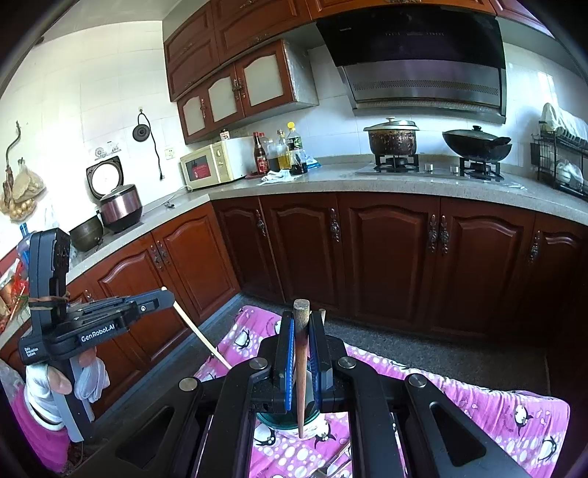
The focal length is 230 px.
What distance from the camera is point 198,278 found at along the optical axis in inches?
50.30

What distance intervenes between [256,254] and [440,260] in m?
0.950

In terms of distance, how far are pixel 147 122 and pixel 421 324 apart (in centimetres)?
219.0

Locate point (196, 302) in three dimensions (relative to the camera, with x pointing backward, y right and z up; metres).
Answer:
(-1.280, -0.612, -0.252)

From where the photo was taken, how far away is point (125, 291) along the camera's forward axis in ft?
2.911

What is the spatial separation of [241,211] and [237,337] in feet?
2.580

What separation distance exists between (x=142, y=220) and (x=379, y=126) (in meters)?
1.246

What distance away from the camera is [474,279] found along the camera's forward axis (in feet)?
2.247

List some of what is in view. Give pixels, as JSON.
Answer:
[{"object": "dark brown wooden chopstick", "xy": [302, 367]}]

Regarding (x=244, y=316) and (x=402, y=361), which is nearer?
(x=244, y=316)

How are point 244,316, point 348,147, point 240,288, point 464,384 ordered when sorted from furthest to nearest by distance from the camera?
point 240,288 > point 348,147 > point 244,316 > point 464,384

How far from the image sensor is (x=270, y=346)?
0.093 m

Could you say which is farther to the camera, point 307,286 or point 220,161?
point 220,161

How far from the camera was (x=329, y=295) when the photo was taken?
1155 millimetres

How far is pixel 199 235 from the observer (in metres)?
1.239

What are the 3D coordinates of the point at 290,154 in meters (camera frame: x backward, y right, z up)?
(-1.139, -0.030, 0.584)

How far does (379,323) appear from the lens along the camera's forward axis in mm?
1062

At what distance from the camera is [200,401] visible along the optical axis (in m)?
0.062
